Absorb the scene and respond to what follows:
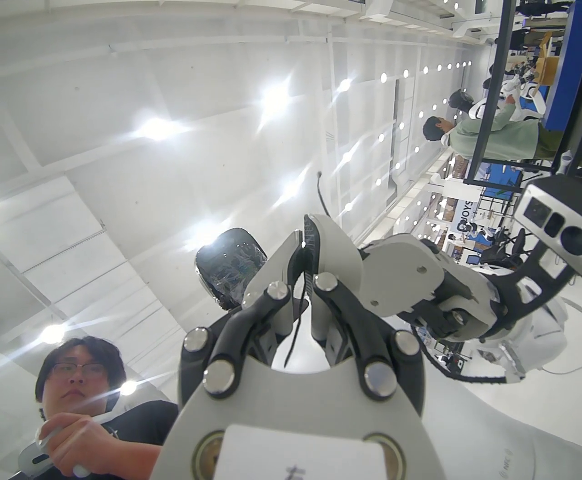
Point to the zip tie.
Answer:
[321,195]

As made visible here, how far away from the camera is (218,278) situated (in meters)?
0.46

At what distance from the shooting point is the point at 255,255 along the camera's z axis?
1.660 ft

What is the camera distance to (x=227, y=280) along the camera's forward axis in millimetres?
458

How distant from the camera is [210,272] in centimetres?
46.1

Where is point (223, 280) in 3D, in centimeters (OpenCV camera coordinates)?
(-16.3, 11.0, 45.7)

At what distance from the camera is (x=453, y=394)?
337 mm

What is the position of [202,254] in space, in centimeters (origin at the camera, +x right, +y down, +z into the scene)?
(-21.4, 5.7, 47.1)

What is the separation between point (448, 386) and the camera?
1.135 feet

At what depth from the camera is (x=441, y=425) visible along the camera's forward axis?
0.30 m

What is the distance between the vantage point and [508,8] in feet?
2.20
